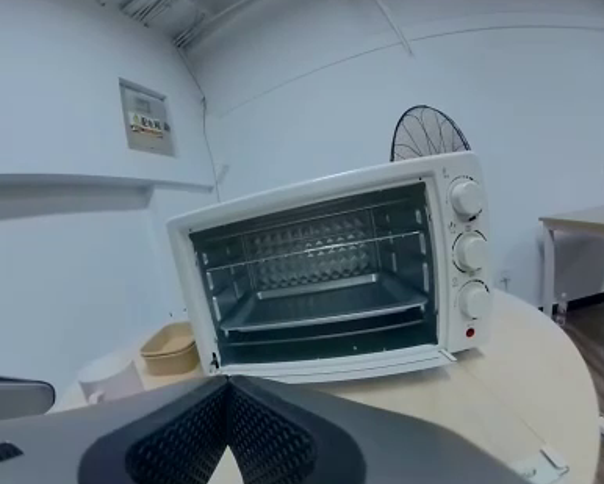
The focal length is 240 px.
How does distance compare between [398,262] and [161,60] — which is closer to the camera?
[398,262]

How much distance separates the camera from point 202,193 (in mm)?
1774

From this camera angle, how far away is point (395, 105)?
1578 mm

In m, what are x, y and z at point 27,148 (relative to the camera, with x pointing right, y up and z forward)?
(-1.111, 0.444, 0.536)

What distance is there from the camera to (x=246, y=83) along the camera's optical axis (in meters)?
1.809

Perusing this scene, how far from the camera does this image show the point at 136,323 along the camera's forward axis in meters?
1.064

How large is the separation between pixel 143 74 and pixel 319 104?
4.370ft

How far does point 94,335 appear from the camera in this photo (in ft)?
2.651

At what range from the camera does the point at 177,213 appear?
1.482 m

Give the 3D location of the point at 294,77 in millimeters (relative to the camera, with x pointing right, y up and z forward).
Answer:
(5, 1305, 1719)

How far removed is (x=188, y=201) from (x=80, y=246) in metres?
0.873

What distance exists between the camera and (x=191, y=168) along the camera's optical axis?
1631 mm

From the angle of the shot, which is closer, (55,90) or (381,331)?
(381,331)

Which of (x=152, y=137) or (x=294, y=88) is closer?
(x=152, y=137)

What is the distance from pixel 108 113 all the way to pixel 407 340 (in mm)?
1662

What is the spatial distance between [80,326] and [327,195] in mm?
1234

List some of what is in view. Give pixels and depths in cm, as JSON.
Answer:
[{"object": "open oven", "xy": [324, 268], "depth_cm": 53.1}]

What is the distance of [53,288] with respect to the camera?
0.664 metres
